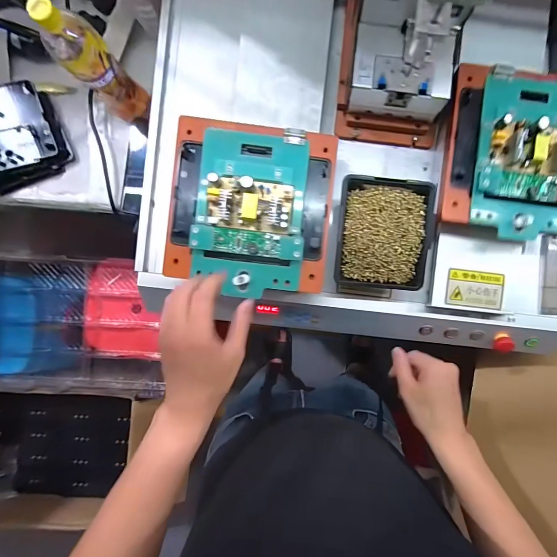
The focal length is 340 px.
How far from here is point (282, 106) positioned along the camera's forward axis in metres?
0.478

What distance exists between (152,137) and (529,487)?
0.874m

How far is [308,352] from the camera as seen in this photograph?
1427 millimetres

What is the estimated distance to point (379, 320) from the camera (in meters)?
0.498

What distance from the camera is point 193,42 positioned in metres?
0.511

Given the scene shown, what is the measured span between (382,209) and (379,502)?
0.334m

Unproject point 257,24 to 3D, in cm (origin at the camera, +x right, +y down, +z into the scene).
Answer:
(-2.2, -33.8, 49.0)

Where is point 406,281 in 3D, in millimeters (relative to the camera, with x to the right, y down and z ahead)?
(180, 6, 446)

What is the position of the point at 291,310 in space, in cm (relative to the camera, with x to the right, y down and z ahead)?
(2.4, 4.9, 49.5)

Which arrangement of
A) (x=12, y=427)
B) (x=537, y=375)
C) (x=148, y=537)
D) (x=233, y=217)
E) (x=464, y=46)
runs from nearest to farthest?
(x=148, y=537) < (x=233, y=217) < (x=464, y=46) < (x=537, y=375) < (x=12, y=427)

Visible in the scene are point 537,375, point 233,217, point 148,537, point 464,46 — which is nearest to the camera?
point 148,537

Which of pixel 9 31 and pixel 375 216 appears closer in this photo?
pixel 375 216

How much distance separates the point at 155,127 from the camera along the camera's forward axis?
0.518m

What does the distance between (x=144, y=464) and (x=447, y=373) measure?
361 millimetres

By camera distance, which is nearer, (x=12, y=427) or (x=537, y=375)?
(x=537, y=375)

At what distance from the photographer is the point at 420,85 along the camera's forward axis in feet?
1.348

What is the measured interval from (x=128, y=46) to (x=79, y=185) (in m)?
0.255

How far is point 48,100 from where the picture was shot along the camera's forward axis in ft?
2.213

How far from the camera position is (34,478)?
1.179 meters

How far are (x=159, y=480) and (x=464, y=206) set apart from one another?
18.39 inches

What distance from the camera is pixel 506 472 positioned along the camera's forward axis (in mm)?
574

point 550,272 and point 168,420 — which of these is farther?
point 550,272

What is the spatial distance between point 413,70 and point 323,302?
1.023ft
